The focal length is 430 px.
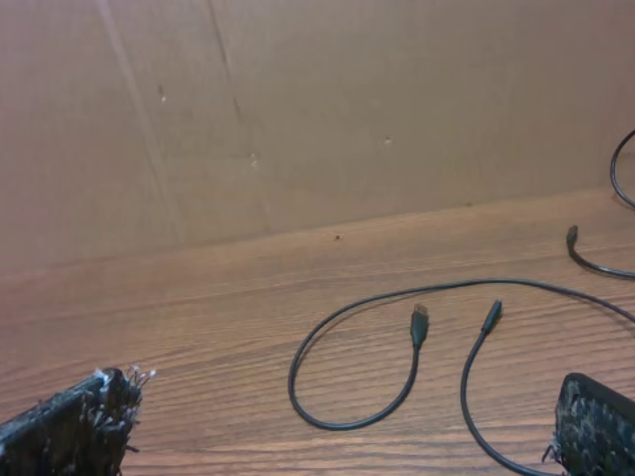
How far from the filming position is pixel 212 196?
0.654 metres

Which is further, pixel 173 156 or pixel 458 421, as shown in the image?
pixel 173 156

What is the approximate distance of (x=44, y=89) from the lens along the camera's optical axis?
2.023ft

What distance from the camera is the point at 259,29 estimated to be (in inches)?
21.52

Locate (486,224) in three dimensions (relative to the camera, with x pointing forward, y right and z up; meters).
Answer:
(0.544, 0.220, 0.018)

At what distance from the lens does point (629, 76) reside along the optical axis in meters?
0.508

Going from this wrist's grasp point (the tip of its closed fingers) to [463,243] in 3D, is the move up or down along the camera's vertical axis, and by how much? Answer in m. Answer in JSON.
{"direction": "up", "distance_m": 0.027}

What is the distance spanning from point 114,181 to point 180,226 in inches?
4.52

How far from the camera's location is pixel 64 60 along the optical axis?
23.47 inches

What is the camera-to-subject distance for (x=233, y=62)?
22.38 inches

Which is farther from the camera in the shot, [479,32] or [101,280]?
[101,280]

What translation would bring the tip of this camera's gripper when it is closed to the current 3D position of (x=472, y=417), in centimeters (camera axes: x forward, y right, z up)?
(19.8, 10.2, -9.2)

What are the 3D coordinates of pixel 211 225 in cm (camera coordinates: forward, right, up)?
(67.5, -16.2, 1.9)

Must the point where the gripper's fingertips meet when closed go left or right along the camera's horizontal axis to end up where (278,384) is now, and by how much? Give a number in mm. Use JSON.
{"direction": "left", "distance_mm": 40}

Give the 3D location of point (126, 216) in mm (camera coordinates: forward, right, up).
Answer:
(686, -294, 34)

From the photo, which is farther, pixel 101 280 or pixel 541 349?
pixel 101 280

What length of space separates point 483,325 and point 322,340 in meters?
0.148

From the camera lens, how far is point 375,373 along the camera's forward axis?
13.91 inches

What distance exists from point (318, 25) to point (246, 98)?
0.133 meters

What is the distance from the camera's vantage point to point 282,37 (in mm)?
547

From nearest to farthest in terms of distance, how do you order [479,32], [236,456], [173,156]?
[236,456]
[479,32]
[173,156]

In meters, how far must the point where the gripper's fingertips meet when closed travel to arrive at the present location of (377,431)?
0.233

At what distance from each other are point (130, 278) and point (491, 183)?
530 mm

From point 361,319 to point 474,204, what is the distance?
29.0 cm

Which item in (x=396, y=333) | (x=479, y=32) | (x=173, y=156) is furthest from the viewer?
(x=173, y=156)

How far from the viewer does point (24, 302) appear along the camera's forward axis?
631 mm

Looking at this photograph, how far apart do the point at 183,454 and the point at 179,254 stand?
0.383 meters
